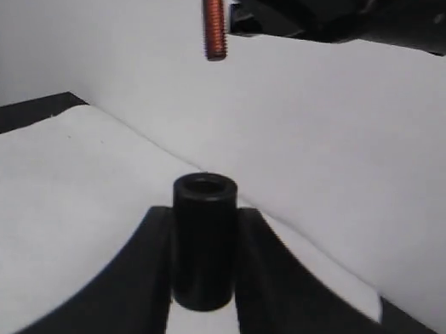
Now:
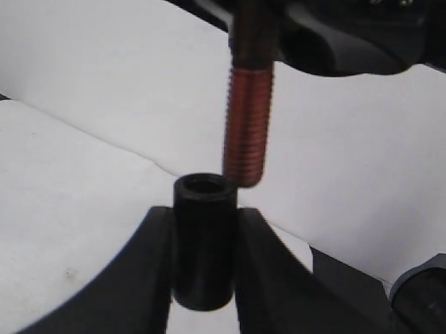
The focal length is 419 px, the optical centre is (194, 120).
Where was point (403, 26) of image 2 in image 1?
moved
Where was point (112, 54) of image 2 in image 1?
[183, 70]
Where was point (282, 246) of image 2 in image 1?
on the gripper
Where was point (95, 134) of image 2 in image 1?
[161, 146]
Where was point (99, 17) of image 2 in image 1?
[173, 31]
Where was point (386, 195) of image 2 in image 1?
out of view
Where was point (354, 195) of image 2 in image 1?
[438, 249]
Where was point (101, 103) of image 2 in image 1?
[169, 116]
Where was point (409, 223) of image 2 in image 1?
out of view
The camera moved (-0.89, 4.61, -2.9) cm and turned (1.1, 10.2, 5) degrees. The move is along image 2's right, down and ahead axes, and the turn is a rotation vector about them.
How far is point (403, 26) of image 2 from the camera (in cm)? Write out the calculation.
In image 1: it moved, so can't triangulate
Depth by eye ≈ 11.1 cm
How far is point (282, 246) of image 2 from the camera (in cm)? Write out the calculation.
In image 1: it moves with the camera, so can't triangulate
Depth by eye ≈ 9.3 cm
